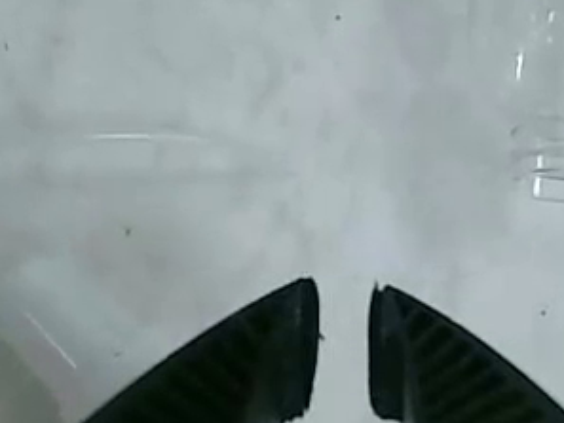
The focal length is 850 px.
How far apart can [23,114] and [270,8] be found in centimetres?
6.1

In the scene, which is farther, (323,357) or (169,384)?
(323,357)

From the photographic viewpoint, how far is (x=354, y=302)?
188 millimetres

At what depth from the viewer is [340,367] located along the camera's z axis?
0.602 feet

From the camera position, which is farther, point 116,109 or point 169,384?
point 116,109

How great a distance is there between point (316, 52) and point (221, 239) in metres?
0.05

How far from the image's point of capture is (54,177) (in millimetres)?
178

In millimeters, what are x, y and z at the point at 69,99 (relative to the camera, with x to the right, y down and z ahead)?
(-44, -23, 183)

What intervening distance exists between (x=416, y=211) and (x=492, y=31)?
55 mm

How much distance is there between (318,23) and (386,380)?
0.11 m

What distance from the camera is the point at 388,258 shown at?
0.19m

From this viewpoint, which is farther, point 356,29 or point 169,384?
point 356,29

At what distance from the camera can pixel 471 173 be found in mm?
204

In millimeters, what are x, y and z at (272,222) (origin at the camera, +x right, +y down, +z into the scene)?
(-2, 2, 188)

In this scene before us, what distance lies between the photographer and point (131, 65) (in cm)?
18.9

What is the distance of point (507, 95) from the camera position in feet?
0.70

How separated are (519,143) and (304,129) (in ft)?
0.18

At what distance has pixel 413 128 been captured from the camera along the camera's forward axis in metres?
0.20

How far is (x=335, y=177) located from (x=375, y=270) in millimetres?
23

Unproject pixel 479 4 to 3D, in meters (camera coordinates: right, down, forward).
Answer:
(0.051, -0.054, 0.217)

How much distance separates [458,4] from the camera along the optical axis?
0.22 meters
